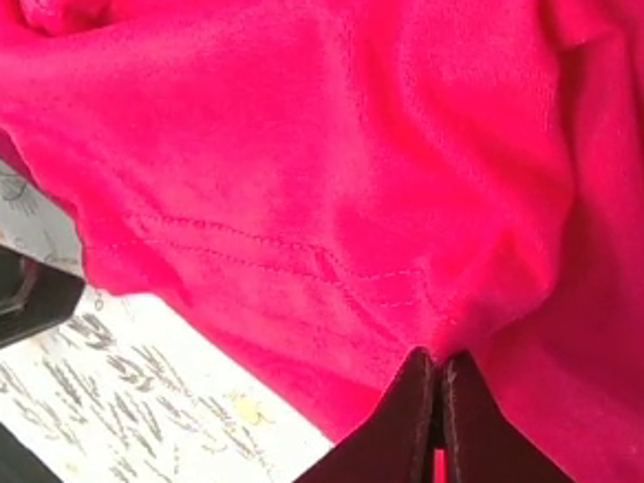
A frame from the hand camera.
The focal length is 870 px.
Quick one: the spot at (468,40) nearer the lens than the spot at (106,9)? Yes.
What is the depth value of the spot at (318,378), in mm? 211 millimeters.
What's the camera's distance to the spot at (148,446), in mm? 351 millimeters.
